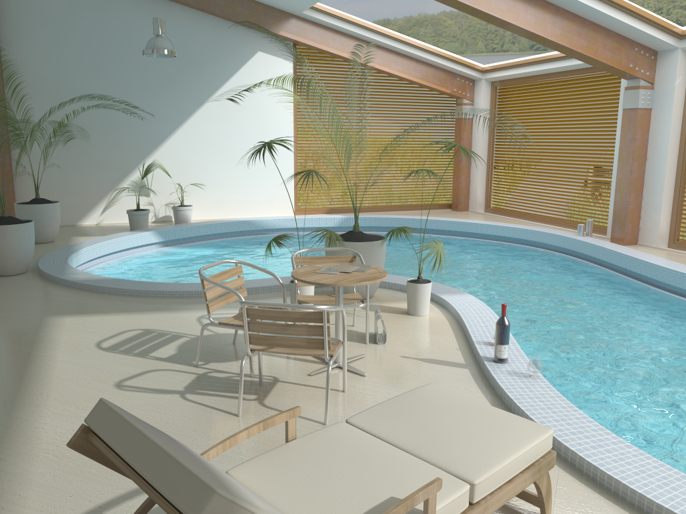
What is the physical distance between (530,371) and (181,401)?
7.67 ft

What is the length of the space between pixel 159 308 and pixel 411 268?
4292 mm

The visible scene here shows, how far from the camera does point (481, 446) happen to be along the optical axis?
95.6 inches

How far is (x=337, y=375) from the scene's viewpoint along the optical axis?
4278 millimetres

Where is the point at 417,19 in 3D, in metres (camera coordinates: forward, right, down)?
(18.81, 2.37, -7.54)

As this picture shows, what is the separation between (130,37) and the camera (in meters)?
11.3

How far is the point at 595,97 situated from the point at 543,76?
1.29m

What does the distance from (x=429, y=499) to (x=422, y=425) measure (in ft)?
2.16

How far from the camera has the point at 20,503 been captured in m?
2.76

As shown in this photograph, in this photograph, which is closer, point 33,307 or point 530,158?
point 33,307

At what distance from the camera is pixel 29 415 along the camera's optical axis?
362cm

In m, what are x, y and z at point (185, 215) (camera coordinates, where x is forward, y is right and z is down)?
(11.63, -3.09, -0.81)

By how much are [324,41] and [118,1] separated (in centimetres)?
402

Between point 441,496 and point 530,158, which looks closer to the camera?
point 441,496

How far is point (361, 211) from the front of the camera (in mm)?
13867

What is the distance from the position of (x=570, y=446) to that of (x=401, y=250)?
7.52 meters

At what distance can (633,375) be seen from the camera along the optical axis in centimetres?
500

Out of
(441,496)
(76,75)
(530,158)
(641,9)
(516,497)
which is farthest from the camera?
(530,158)

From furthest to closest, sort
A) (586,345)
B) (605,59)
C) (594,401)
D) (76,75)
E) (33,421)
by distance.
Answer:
1. (76,75)
2. (605,59)
3. (586,345)
4. (594,401)
5. (33,421)

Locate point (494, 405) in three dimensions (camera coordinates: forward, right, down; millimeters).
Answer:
(3820, 971, 954)

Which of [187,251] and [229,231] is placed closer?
[187,251]

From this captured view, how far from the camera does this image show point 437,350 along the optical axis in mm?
4812

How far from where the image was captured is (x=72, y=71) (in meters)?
11.0
